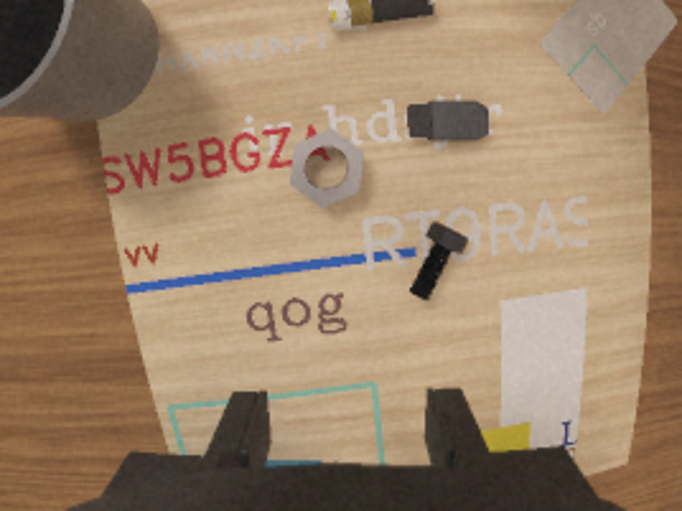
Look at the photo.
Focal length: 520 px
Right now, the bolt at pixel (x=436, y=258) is six inches from the gripper tips.
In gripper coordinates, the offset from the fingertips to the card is six inches to the right, five inches up and six inches forward.
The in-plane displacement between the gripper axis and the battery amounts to one inch to the right and five inches up.
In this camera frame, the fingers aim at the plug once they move up.
